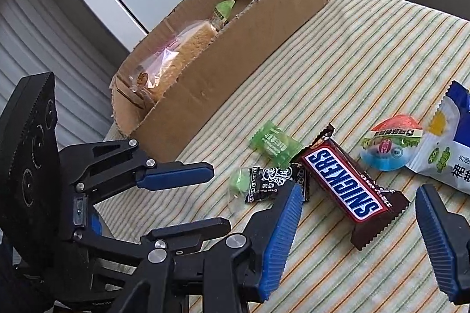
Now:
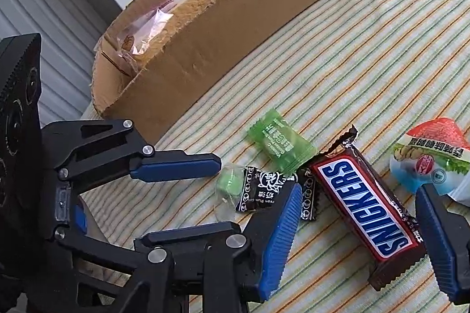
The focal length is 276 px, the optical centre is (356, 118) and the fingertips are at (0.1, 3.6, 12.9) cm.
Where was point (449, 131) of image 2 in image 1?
[404, 121]
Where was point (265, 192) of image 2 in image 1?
[267, 184]
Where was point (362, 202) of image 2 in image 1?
[339, 178]
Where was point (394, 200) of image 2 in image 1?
[364, 175]
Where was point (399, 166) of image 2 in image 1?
[367, 151]
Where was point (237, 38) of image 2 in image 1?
[235, 67]
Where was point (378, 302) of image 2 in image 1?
[363, 262]
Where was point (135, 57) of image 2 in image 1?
[150, 90]
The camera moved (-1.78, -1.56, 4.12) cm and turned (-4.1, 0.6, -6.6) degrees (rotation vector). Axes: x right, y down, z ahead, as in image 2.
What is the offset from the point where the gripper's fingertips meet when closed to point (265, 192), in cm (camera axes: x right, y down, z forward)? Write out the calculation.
In image 1: (267, 184)
Lens distortion: small
With the camera's turn undone = (267, 184) rotated by (4.1, -0.6, 6.6) degrees = (259, 153)
Parallax in y = 153 - 192 = -39 px
Pixels from centre = 153 - 118 = 35 px
Depth = (focal length * move down - pixels from centre * move ahead) / parallax = (276 * (-1.56) - 35 * 4.12) / (-39) = (-430.56 - 144.2) / (-39) = -574.76 / (-39) = 14.7 cm
Right of the camera: about -5.2 cm
Down from the camera: about 4.3 cm
Offset = (right, down, depth) - fingertips = (-5.2, 4.3, 14.7) - (0.1, 3.6, 12.9) = (-5.3, 0.7, 1.8) cm
If I closed now, would that point be between the fingertips? no
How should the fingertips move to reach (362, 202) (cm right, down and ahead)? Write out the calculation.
In image 1: (339, 178)
Lens distortion: small
With the camera's turn undone = (339, 178) rotated by (4.1, -0.6, 6.6) degrees = (331, 155)
Parallax in y = 155 - 202 = -47 px
Pixels from centre = 155 - 118 = 37 px
Depth = (focal length * move down - pixels from centre * move ahead) / parallax = (276 * (-1.56) - 37 * 4.12) / (-47) = (-430.56 - 152.44) / (-47) = -583 / (-47) = 12.4 cm
Right of the camera = (x - centre x) * depth / focal length = (362 - 356) * 12.4 / 276 = 0.3 cm
Down from the camera = (y - centre y) * depth / focal length = (202 - 118) * 12.4 / 276 = 3.8 cm
Offset = (right, down, depth) - fingertips = (0.3, 3.8, 12.4) - (0.1, 3.6, 12.9) = (0.2, 0.2, -0.5) cm
If I closed now, would that point be between the fingertips? yes
